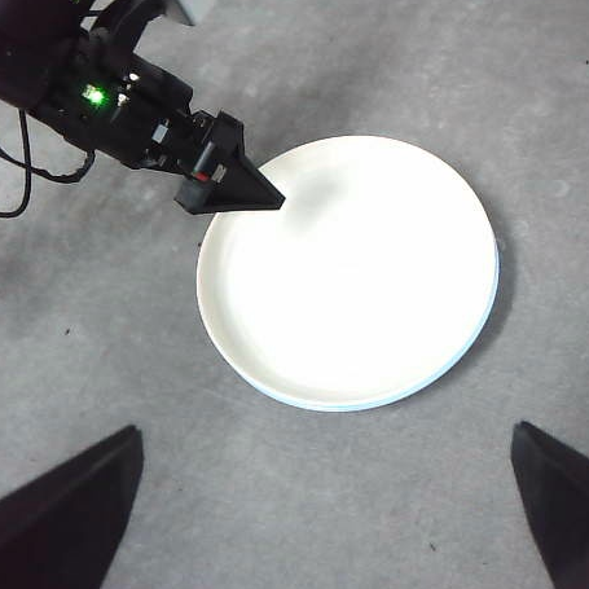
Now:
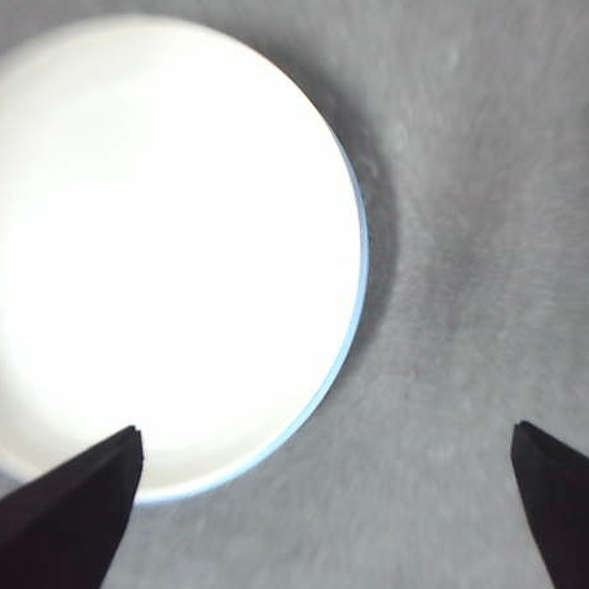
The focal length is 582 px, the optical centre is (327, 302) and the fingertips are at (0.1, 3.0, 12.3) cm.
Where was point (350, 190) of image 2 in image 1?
[491, 245]
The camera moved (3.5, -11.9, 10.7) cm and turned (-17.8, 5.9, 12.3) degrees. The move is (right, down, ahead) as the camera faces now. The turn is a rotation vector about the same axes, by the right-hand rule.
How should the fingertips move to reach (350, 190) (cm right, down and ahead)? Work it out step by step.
Same point in image 1: (491, 245)
Lens distortion: small
With the camera's turn undone = (491, 245) rotated by (17.8, -5.9, -12.3) degrees = (403, 24)
Shift in y = 24 - 190 = -166 px
Pixels from centre = 24 - 302 = -278 px
Depth = (focal length * move down - pixels from centre * move ahead) / shift = (582 * (-11.9) - (-278) * 10.7) / (-166) = (-6925.8 - (-2974.6)) / (-166) = -3951.2 / (-166) = 23.8 cm
Right of the camera = (x - centre x) * depth / focal length = (350 - 327) * 23.8 / 582 = 0.9 cm
Down from the camera = (y - centre y) * depth / focal length = (190 - 302) * 23.8 / 582 = -4.6 cm
From the fingertips = (right, down, depth) - fingertips = (0.9, -4.6, 23.8) - (0.1, 3.0, 12.3) = (0.8, -7.6, 11.5) cm
Between the fingers? no
